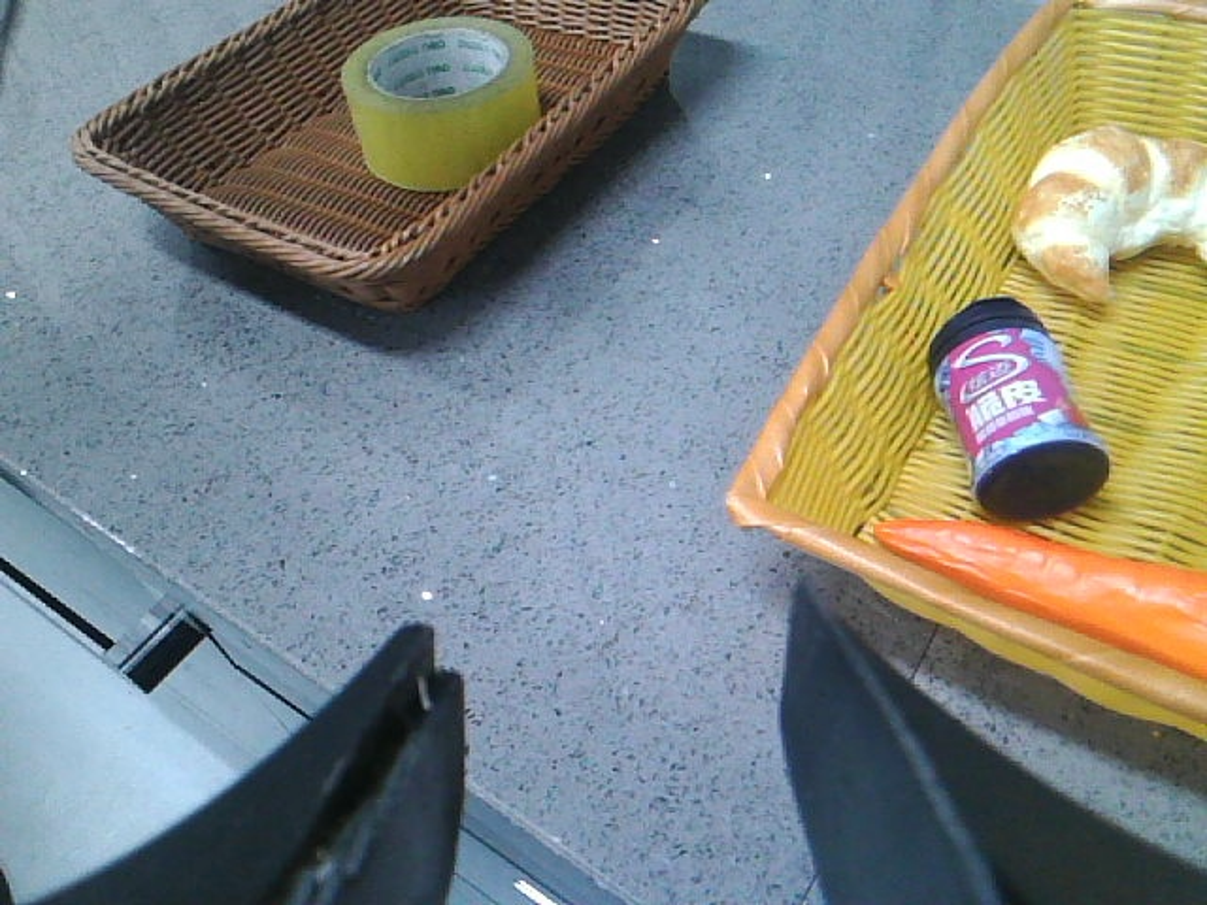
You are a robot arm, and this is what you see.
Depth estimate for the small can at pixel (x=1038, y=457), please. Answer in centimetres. 33.3 cm
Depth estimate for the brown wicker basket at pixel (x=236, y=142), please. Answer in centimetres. 57.6 cm
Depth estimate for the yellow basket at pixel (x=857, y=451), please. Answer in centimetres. 36.2 cm
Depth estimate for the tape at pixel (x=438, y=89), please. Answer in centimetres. 55.2 cm
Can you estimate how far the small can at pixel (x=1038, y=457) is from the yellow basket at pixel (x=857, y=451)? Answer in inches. 2.5 in
